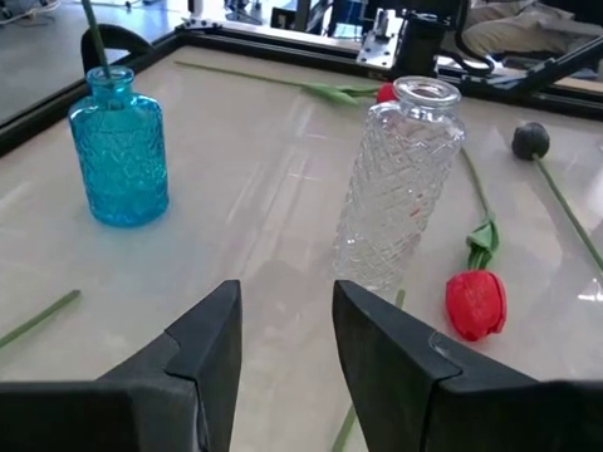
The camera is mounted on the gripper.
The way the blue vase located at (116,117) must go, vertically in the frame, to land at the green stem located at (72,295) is down.
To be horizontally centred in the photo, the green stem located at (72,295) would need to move right.
